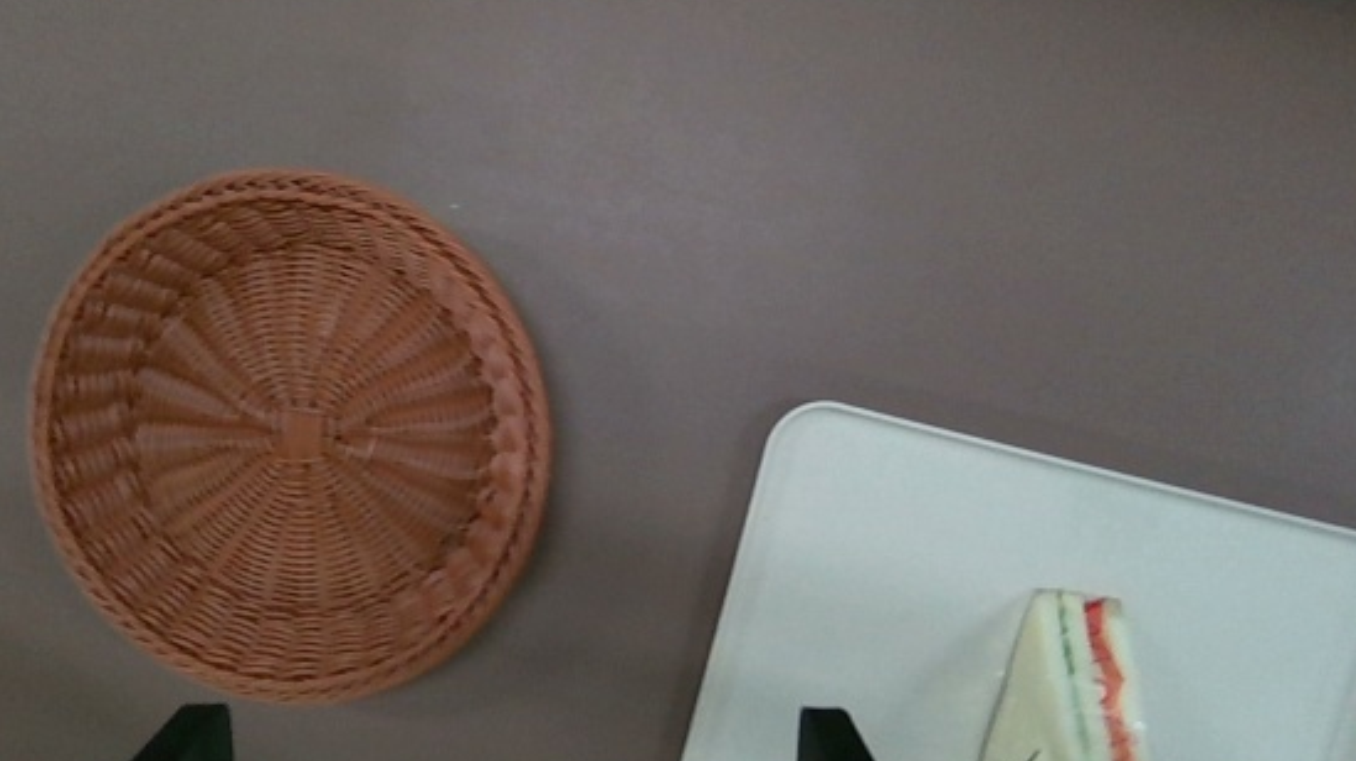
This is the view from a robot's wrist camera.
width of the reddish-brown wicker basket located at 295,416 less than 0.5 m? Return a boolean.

true

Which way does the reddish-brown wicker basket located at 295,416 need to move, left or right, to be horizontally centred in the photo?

right

